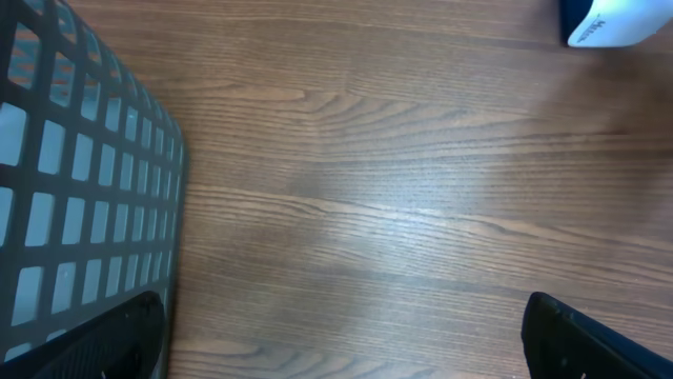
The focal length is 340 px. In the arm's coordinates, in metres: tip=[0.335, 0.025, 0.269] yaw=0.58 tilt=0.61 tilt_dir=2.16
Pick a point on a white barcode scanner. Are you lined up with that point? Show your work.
White barcode scanner: at (602, 22)
Going straight down, the gripper lands at: (336, 261)
Error right in the picture ≈ 0.275 m
Error up in the picture ≈ 0.249 m
Picture right, in the arm's axes = (cos(yaw), sin(yaw)) = (cos(0.58), sin(0.58)) = (0.836, 0.548)
Picture up, in the arm's axes = (-sin(yaw), cos(yaw)) = (-0.548, 0.836)
Move = error right · picture right + error up · picture up = 0.275 · (0.836, 0.548) + 0.249 · (-0.548, 0.836) = (0.093, 0.359) m
Target = tip + move = (0.335, 0.025) + (0.093, 0.359) = (0.428, 0.384) m
Distance to move = √(0.093² + 0.359²) = 0.371 m
Lined up (within 0.02 m)? 0.371 ≥ 0.02, so no
